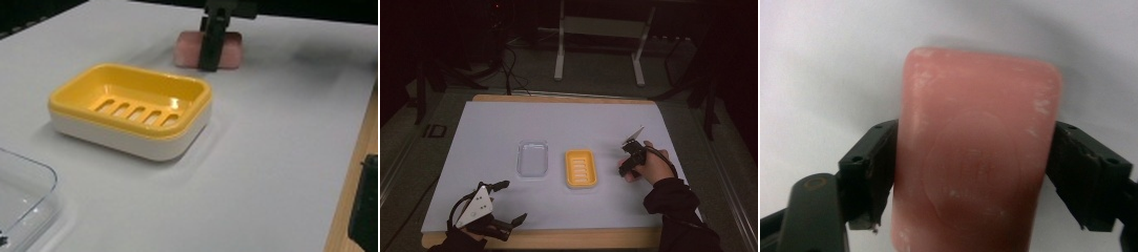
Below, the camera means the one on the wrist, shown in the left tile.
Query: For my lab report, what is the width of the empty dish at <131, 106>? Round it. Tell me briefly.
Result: 14 centimetres or so.
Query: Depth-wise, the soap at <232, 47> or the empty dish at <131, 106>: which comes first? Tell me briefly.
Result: Looks like the empty dish.
